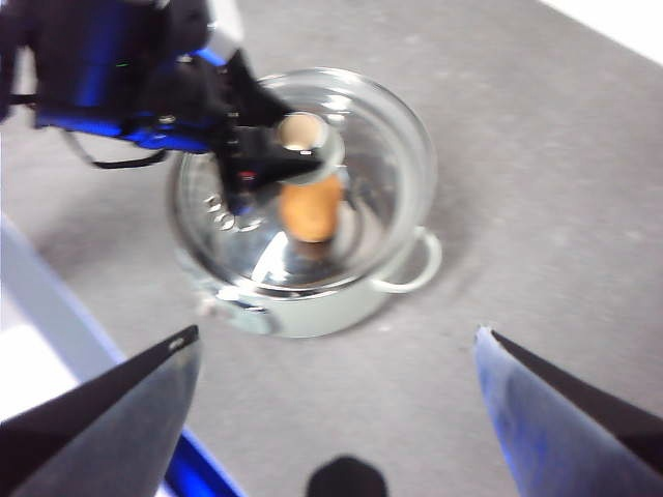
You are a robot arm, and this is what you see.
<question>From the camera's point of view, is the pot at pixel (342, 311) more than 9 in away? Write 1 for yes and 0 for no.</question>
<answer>1</answer>
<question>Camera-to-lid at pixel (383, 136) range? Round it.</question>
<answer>~18 in</answer>
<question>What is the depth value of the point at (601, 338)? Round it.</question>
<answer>~20 in</answer>
